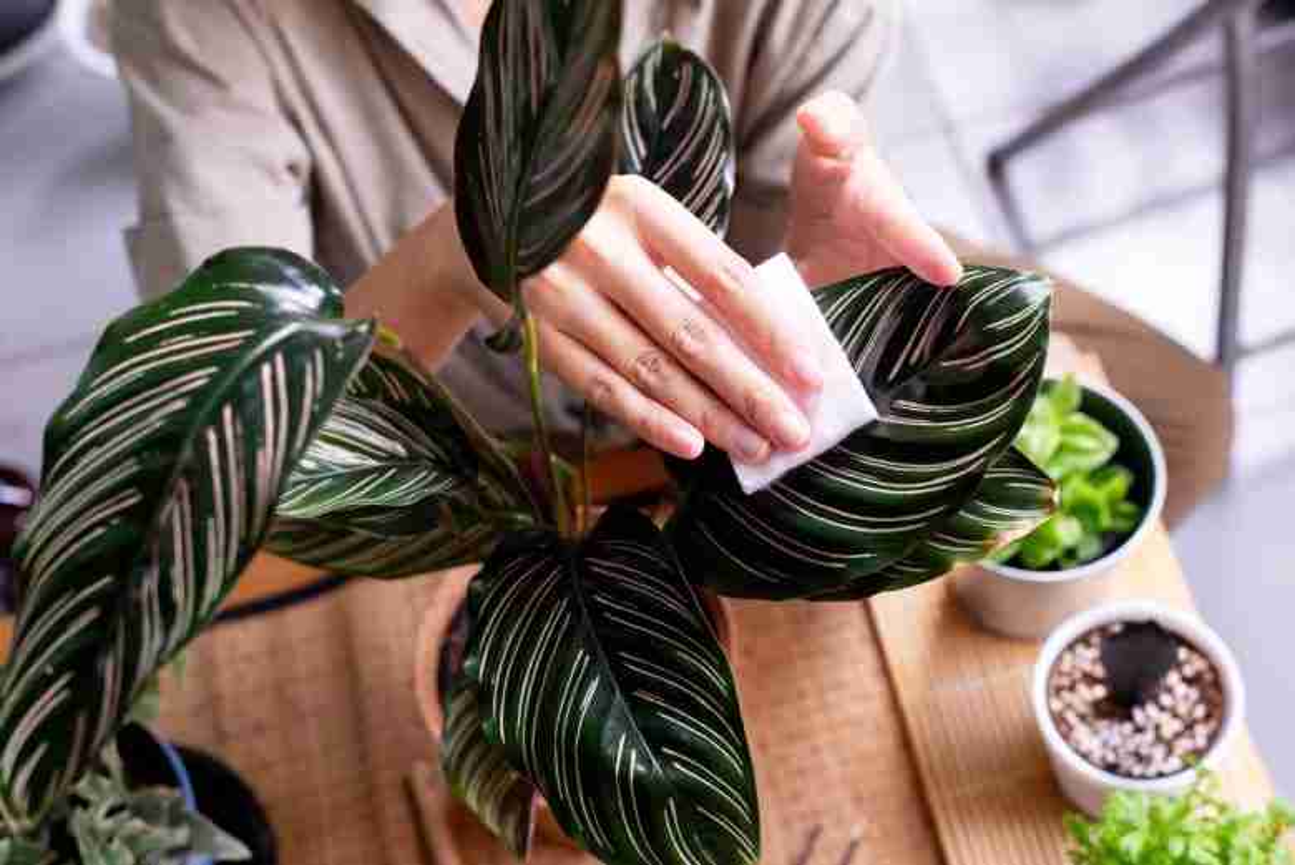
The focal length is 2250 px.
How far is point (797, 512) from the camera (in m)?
0.843
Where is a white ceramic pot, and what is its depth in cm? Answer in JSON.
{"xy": [1084, 581], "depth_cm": 100.8}
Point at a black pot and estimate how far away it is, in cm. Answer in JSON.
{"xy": [193, 789], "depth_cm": 102.4}
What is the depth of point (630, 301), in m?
0.893
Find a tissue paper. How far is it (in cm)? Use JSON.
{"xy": [835, 369], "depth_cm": 84.8}
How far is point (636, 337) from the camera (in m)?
0.903
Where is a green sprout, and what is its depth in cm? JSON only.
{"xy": [1181, 830], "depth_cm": 90.5}
